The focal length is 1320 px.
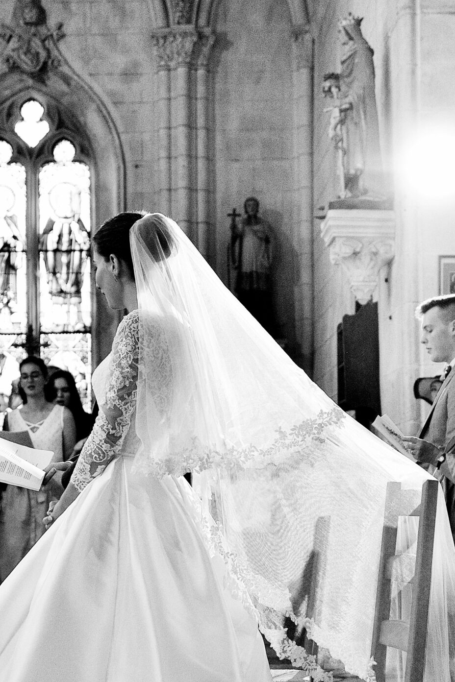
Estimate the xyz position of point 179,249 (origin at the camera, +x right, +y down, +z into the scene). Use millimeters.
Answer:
(-134, -257, 3720)

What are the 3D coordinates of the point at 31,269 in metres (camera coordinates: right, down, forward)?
(-2.15, -0.78, 14.50)

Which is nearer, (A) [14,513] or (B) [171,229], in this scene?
(B) [171,229]

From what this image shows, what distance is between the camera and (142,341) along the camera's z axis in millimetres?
3562

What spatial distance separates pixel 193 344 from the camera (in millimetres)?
3600

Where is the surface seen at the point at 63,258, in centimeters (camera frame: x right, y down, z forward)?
(-182, -91, 1460)

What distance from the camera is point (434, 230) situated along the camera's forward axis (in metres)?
8.27

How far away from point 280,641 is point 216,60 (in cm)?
1125

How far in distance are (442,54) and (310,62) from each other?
5861mm

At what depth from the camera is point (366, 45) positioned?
9270 mm

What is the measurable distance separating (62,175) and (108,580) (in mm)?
11725

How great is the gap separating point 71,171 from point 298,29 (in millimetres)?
2904

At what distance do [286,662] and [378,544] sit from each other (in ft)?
12.2

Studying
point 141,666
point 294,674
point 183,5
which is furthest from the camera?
point 183,5

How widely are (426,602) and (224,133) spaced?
11.3m

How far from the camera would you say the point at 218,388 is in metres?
3.55

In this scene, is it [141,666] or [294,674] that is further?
[294,674]

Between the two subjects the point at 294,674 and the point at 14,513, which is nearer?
the point at 294,674

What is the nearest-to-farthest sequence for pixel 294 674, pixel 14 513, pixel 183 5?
pixel 294 674 → pixel 14 513 → pixel 183 5

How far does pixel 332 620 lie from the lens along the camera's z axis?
353 cm

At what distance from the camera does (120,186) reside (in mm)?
14239

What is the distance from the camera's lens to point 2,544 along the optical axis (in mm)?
7690

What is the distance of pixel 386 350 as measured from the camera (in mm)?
9202
